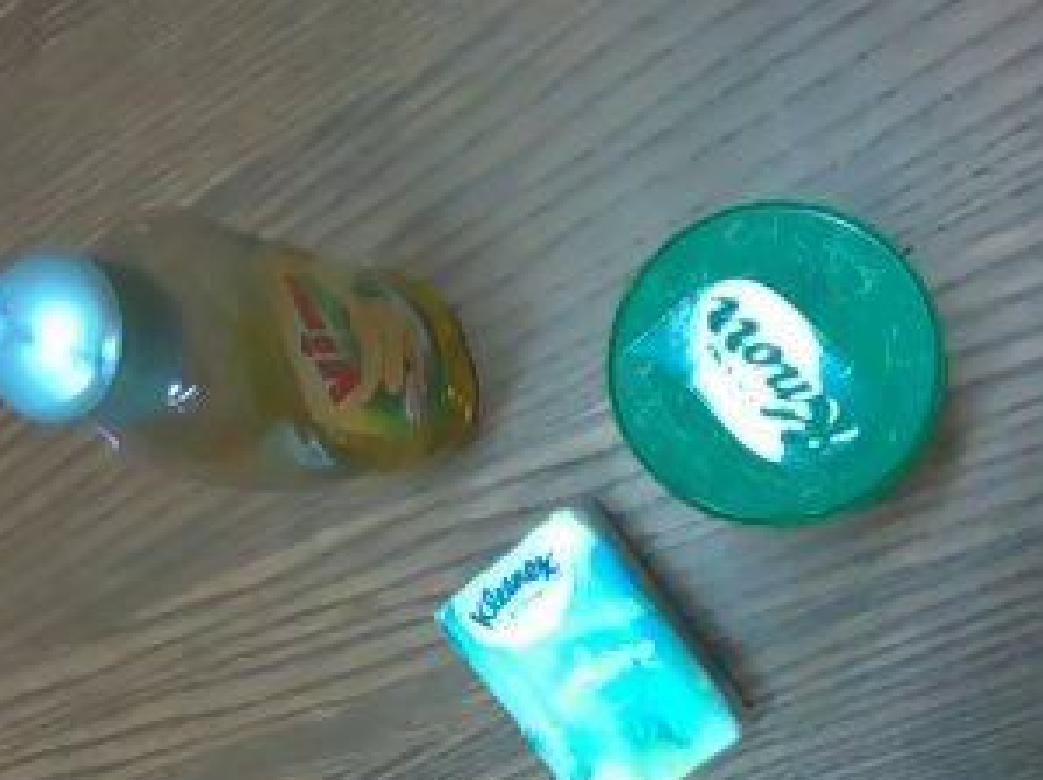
direction to move the bottle to reach the lid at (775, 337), left or right: right
For the packet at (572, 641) versus the lid in the camera frame, the vertical direction is down.
The lid, as compared with the packet, is found further to the right in the image.
